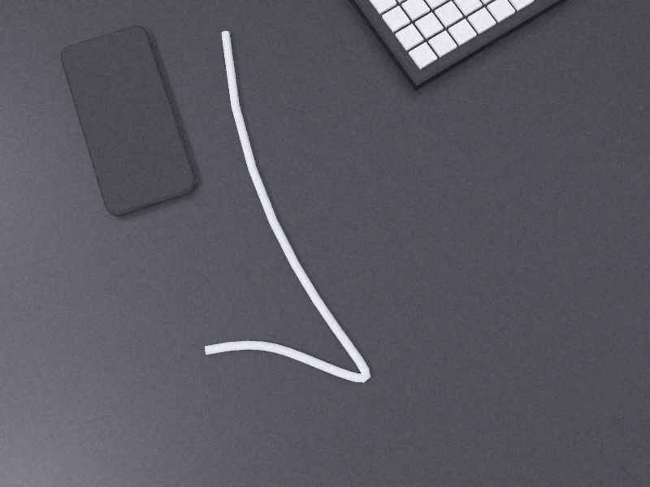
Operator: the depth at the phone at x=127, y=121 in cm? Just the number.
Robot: 62.1
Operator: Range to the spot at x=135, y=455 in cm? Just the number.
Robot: 56.8
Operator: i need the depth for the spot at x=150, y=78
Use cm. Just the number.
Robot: 63.0
